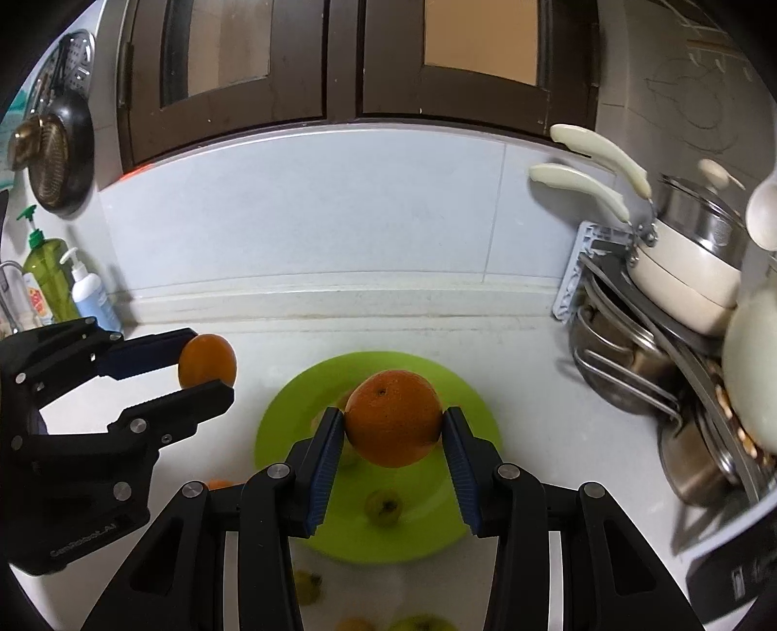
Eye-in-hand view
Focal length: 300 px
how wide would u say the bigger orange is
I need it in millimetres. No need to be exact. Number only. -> 38
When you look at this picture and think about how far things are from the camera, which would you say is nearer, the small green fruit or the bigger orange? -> bigger orange
